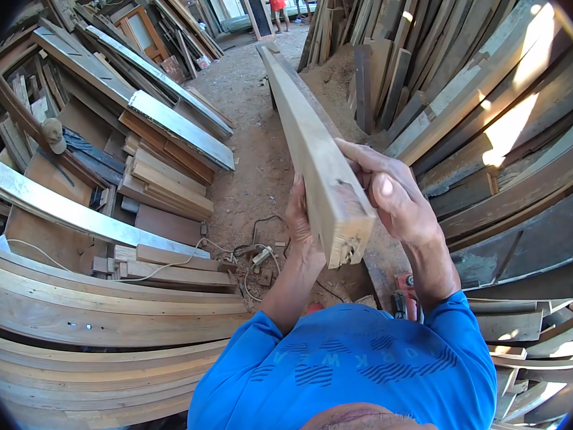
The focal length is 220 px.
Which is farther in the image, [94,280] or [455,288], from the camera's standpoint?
[94,280]

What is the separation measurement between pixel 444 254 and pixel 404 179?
13.7 centimetres

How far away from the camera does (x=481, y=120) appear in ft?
2.018

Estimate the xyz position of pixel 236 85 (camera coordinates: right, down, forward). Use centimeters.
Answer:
(-75.8, -195.7, 287.2)

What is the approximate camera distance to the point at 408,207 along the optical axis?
0.570ft

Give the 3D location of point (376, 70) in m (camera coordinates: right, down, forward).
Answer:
(0.658, -1.055, 1.261)

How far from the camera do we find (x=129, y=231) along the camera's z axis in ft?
3.622

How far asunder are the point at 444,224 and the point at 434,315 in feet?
2.994

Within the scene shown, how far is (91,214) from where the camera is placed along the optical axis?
1018 millimetres

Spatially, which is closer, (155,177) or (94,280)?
(94,280)

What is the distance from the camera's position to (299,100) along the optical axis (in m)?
0.362

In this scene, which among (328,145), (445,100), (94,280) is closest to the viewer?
(328,145)

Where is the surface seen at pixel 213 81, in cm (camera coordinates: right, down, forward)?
(-126.8, -231.5, 315.8)

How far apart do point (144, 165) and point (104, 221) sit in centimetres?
55.3

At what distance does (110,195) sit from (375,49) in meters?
2.216

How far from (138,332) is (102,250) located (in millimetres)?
741

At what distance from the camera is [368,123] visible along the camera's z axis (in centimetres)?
152.8

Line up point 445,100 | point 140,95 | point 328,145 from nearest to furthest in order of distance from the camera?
1. point 328,145
2. point 445,100
3. point 140,95

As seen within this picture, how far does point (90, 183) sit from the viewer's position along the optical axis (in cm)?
109.4

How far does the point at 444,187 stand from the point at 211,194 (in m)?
1.831

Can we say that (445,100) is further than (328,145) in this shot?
Yes

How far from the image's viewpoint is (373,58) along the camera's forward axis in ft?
4.016

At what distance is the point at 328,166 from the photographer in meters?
0.222
